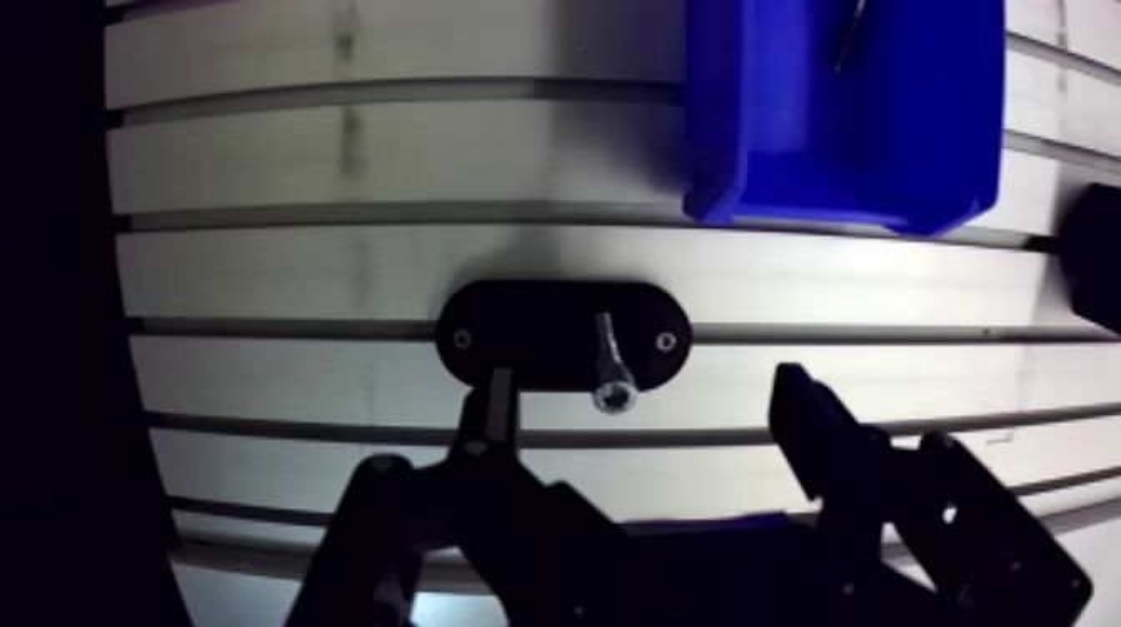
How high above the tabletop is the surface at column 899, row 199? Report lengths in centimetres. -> 3.0
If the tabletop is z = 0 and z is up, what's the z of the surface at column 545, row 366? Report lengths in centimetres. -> 1.6
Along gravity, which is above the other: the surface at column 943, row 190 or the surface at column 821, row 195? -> surface at column 943, row 190
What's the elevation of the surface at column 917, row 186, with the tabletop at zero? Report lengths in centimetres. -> 3.5
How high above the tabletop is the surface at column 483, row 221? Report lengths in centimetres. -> 0.0
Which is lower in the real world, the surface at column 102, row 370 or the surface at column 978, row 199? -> surface at column 102, row 370
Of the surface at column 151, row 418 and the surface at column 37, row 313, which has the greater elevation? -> surface at column 37, row 313
